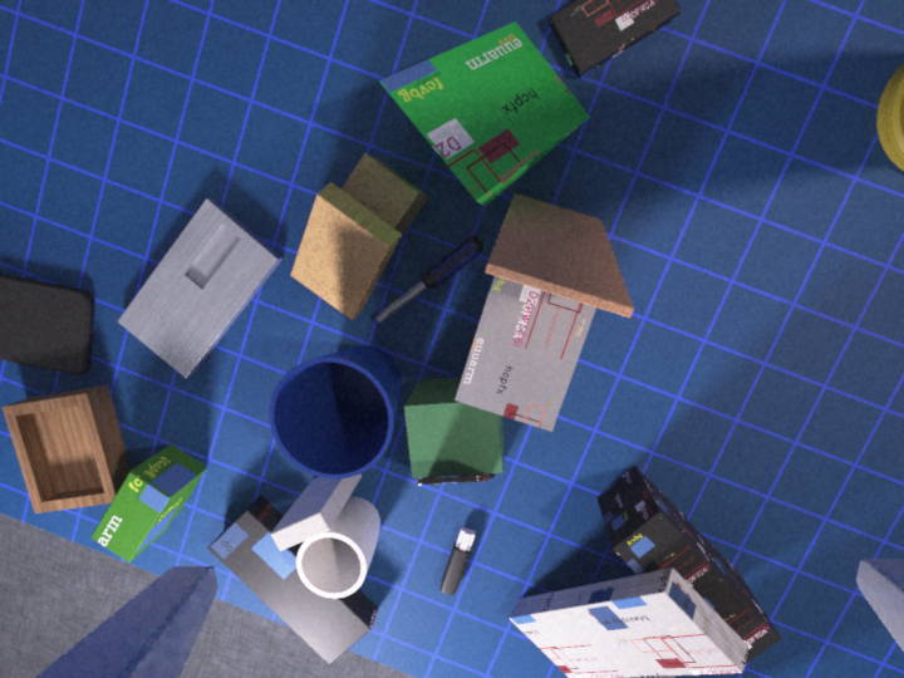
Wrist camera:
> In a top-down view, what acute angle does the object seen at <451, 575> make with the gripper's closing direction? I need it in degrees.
71
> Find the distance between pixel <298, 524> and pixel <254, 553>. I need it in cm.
11
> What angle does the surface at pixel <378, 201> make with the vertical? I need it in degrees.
90
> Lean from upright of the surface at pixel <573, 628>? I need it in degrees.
53
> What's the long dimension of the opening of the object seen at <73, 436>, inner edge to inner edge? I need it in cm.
7
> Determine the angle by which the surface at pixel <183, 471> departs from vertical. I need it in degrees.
0
